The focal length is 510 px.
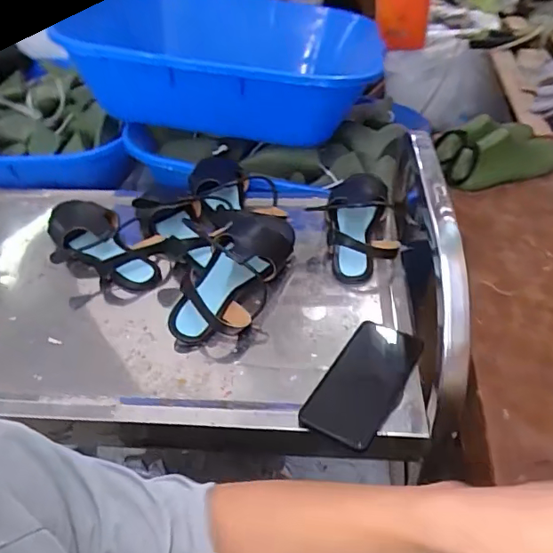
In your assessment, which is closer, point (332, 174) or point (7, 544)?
point (7, 544)

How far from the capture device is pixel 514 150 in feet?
2.945

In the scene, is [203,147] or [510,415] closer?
[510,415]

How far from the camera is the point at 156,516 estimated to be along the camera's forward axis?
0.357 metres

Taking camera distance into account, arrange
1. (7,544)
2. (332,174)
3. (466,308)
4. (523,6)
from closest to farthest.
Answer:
(7,544), (466,308), (332,174), (523,6)

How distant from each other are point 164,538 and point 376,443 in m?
0.240

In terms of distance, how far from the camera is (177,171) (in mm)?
965

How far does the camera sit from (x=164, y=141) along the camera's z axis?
3.631ft

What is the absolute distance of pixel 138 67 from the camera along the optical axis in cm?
98.1

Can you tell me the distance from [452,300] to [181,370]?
0.310 metres

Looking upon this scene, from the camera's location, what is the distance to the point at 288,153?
1049 millimetres

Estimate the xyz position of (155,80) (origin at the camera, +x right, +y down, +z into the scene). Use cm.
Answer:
(-23.3, -37.6, 98.7)

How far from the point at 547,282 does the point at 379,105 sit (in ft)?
2.329

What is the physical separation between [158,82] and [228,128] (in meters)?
0.160

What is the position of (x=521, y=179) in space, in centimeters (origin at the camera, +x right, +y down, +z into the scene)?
(43.7, -17.4, 91.8)

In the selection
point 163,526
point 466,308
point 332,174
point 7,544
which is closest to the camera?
point 7,544

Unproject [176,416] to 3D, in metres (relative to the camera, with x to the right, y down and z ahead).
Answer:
(-0.104, 0.146, 0.536)

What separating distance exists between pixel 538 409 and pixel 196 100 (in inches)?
31.08

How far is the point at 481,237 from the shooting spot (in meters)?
0.826

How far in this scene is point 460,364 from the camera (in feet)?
1.621

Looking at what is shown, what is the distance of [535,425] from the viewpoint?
546 millimetres

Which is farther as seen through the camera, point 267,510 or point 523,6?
point 523,6

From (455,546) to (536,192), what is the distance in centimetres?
76.7
